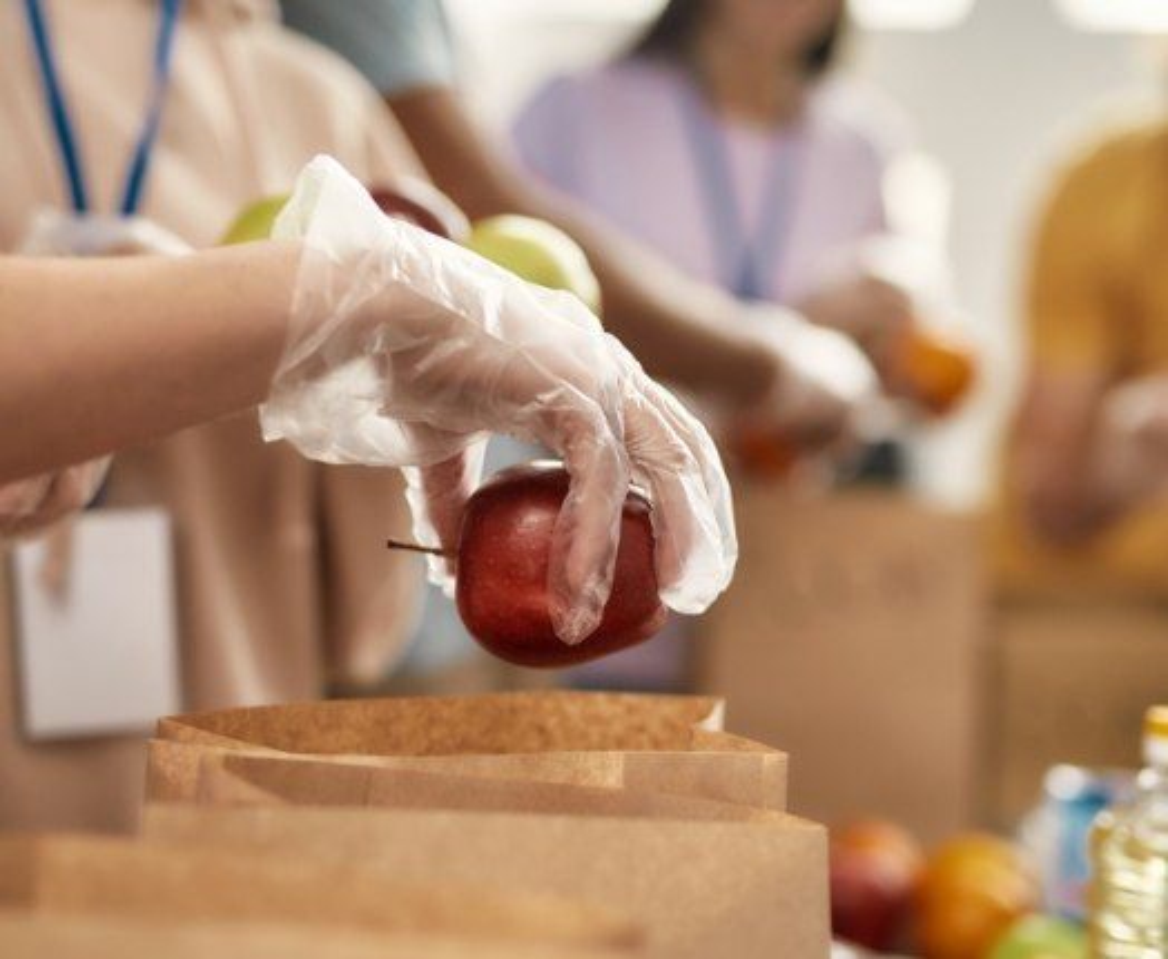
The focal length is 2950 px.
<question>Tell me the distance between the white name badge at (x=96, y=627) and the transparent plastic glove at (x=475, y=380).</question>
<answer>~0.4 m.</answer>
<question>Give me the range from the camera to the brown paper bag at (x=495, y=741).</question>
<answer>~1.2 m.</answer>
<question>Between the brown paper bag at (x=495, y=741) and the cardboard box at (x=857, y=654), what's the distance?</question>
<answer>~1.1 m.</answer>
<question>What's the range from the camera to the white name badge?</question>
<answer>~1.5 m.</answer>
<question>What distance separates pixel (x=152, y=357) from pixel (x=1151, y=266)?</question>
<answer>~1.5 m.</answer>
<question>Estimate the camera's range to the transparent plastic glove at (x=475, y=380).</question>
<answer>~1.2 m.</answer>
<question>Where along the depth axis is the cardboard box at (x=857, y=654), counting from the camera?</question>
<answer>~2.3 m.</answer>
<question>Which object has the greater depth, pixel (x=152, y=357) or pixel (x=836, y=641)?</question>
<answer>Pixel (x=836, y=641).</answer>
